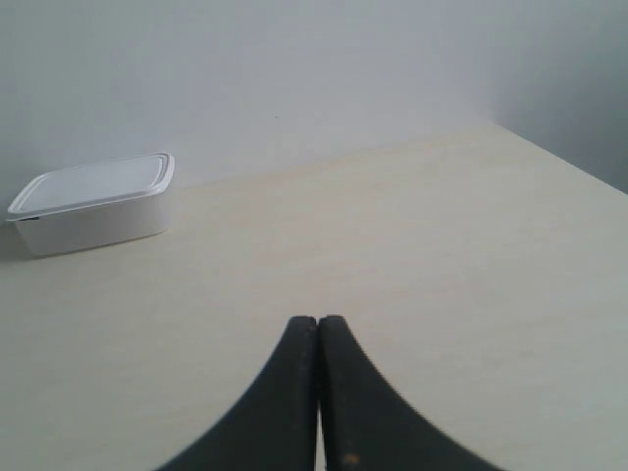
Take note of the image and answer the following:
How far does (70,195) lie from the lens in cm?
57.8

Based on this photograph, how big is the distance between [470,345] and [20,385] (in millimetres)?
354

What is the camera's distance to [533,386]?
32.5 centimetres

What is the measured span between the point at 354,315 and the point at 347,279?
52 mm

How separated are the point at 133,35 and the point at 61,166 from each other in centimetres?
20.5

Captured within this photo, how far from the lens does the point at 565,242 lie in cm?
45.9

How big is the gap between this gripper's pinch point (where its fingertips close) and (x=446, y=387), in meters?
0.246

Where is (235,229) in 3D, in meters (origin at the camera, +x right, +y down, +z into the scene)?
(-0.090, 0.014, 0.570)

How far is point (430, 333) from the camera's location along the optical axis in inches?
14.91

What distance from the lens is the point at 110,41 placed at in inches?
23.14

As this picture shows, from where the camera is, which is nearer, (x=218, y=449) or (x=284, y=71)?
(x=218, y=449)

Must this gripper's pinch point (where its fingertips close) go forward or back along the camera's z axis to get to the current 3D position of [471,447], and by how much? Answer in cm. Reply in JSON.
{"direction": "forward", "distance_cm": 17.3}

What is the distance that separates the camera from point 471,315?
390 mm

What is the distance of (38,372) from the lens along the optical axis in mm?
400

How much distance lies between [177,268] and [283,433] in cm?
46.7

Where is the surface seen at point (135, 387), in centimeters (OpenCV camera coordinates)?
(-13.4, 12.9, 37.1)

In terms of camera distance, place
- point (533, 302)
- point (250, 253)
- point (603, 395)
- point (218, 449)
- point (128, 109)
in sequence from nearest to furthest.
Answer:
point (218, 449) → point (603, 395) → point (533, 302) → point (250, 253) → point (128, 109)

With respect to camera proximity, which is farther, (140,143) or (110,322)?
(140,143)

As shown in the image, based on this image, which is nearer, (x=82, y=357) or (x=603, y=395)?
(x=603, y=395)

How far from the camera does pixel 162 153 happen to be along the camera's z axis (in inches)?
26.24

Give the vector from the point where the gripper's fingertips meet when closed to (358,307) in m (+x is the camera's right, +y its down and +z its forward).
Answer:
(0.038, 0.044, 0.295)

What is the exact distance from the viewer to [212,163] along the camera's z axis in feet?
2.266

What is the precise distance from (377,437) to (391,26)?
2.097 ft

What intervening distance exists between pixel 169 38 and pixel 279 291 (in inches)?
13.94

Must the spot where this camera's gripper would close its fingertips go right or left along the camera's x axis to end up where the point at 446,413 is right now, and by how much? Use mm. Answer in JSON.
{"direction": "right", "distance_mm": 85}

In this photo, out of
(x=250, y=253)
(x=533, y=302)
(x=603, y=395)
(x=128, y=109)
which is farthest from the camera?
(x=128, y=109)

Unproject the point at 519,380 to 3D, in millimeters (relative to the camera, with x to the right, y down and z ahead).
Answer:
(141, 111, 331)
